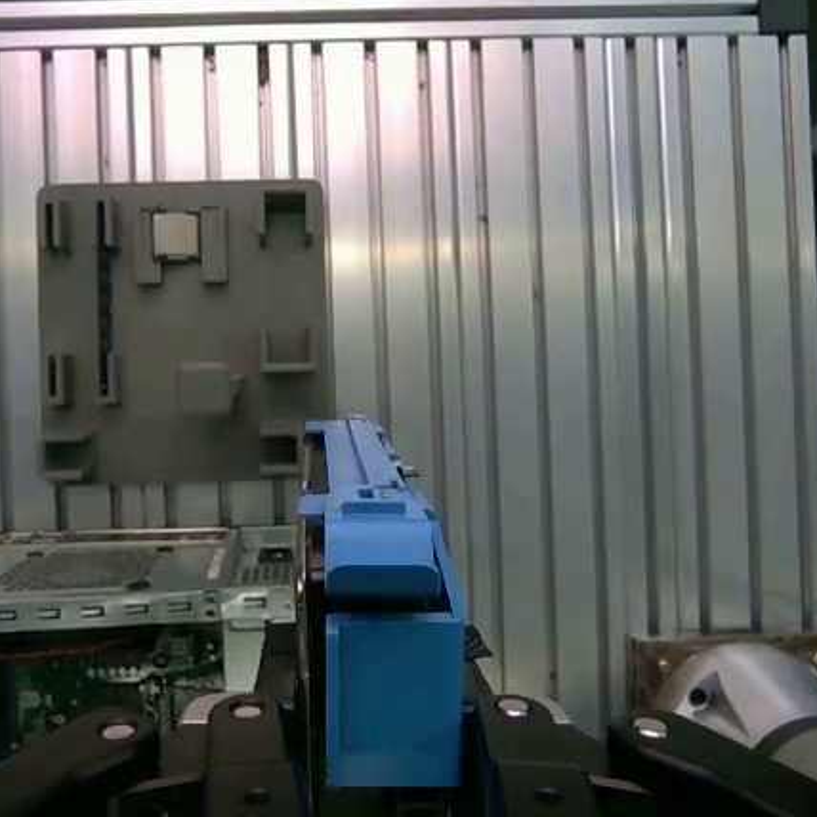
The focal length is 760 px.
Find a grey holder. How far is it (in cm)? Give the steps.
Pixel: (230, 321)
Opposite edges: (182, 185), (189, 480)
Span in pixels = √((189 - 182)² + (480 - 185)²) = 295 px
Actual span ≈ 21.5 cm
Distance = focal length · actual span / span in pixels = 760 · 21.5 / 295 = 55.4 cm
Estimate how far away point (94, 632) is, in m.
0.39
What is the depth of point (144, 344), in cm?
55.0
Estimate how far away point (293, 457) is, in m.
0.53
